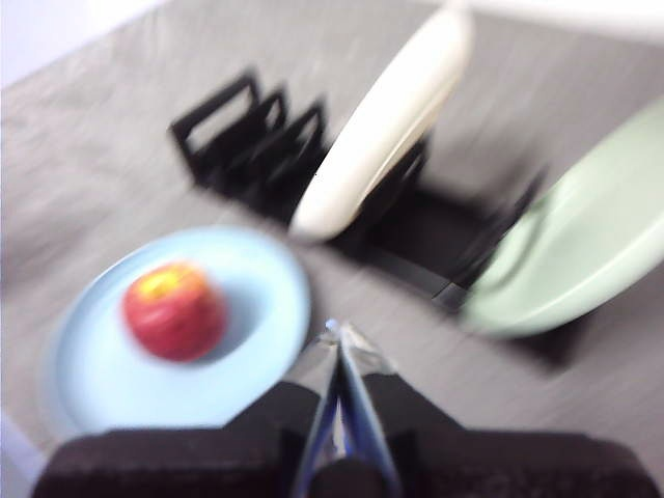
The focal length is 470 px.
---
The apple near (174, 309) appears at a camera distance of 32.3 centimeters.
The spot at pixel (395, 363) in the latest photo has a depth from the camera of 35.6 centimeters.
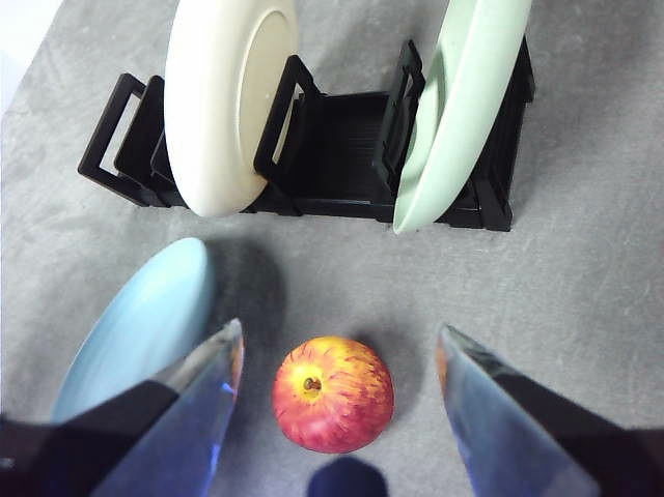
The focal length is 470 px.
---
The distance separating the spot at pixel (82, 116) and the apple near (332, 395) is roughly 58.5 centimeters.
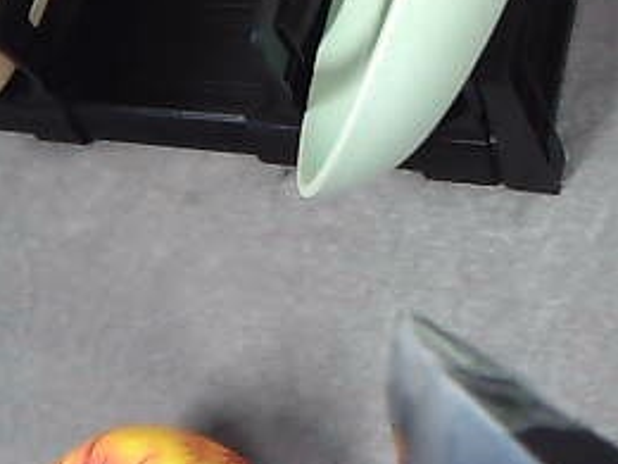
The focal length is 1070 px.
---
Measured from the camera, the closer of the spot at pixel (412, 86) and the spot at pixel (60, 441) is the spot at pixel (412, 86).
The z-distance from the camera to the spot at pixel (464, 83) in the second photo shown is 18.9 centimeters.
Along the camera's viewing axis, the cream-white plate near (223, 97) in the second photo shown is 28.2 centimeters out.
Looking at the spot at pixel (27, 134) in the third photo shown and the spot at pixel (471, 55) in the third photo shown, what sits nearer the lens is the spot at pixel (471, 55) in the third photo shown.
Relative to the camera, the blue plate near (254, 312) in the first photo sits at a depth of 39.4 centimeters.
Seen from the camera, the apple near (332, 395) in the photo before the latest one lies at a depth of 26.9 centimeters.
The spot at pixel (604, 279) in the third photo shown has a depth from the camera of 33.1 centimeters.
